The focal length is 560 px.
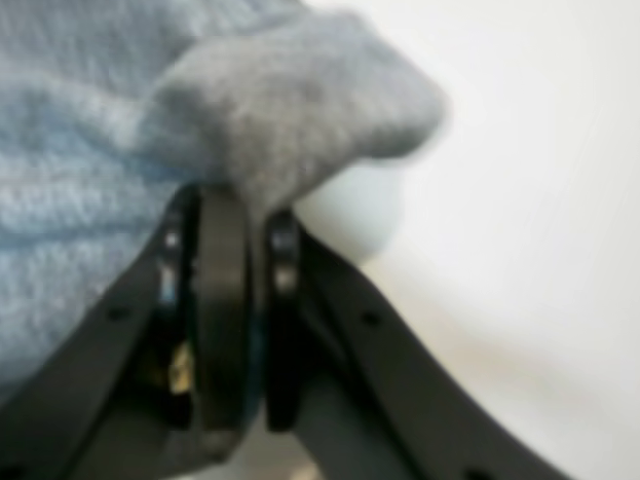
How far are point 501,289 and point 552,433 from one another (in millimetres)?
56

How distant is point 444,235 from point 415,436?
0.154 metres

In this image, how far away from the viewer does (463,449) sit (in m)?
0.062

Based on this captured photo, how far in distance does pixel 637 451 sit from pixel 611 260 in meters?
0.071

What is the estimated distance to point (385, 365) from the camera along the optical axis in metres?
0.075

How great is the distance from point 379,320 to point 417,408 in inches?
0.77

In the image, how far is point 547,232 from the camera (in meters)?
0.215

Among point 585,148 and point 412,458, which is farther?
point 585,148

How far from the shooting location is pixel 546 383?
21.5cm

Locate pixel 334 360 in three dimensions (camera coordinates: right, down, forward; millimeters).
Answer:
(2, 17, 79)

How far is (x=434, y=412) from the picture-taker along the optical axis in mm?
67

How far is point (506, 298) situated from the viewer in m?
0.213

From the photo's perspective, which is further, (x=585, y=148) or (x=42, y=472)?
(x=585, y=148)

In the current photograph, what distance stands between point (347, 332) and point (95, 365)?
35mm

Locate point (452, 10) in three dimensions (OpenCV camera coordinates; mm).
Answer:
(46, -82, 216)

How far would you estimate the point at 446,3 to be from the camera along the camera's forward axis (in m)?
0.215

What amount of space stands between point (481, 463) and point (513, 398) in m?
0.165

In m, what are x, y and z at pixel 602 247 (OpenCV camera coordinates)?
(0.099, 0.003, 0.216)

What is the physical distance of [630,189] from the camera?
0.218 m

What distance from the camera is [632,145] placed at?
219mm
